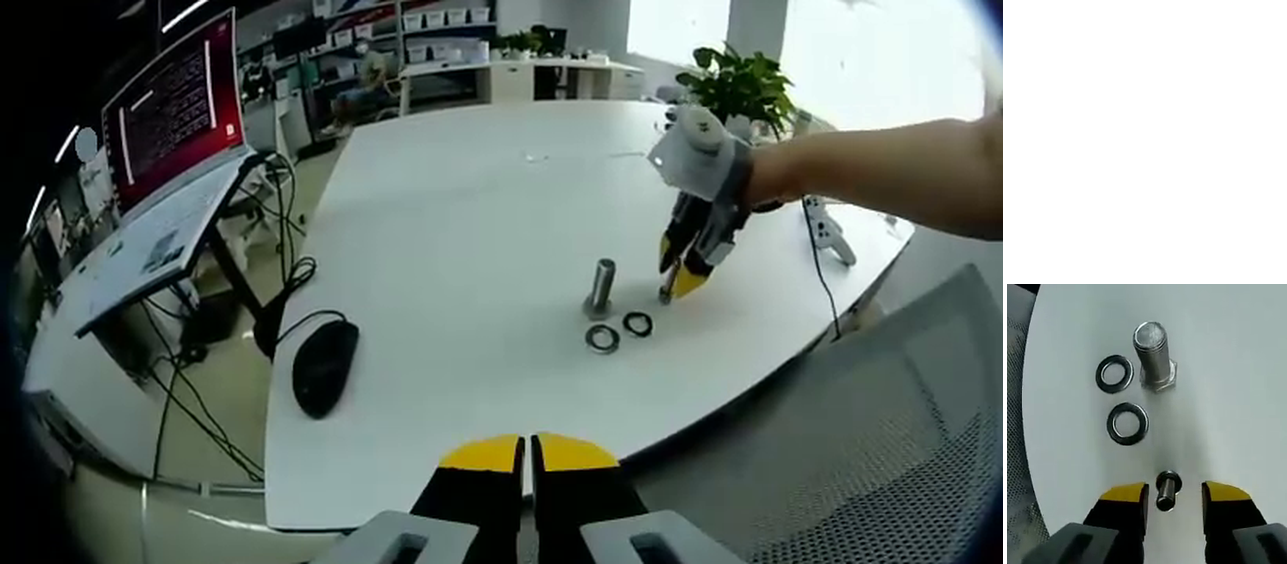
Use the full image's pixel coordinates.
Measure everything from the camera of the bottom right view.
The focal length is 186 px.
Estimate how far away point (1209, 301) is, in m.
0.177
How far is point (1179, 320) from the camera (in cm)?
17.3
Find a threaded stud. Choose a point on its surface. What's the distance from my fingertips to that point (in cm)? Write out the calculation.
Where the fingertips would meet: at (1184, 477), depth ≈ 12.8 cm
Threaded stud: at (1153, 355), depth ≈ 10.1 cm
Ahead = object depth - fingertip depth = 10.1 - 12.8 = -2.7 cm
Right of the fingertips ≈ -2.0 cm
Down from the fingertips ≈ -8.1 cm
Straight-line distance = sqrt(ahead^2 + right^2 + down^2) = sqrt((-2.7)^2 + (-2.0)^2 + (-8.1)^2) = 8.8 cm
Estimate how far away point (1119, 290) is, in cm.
18.7
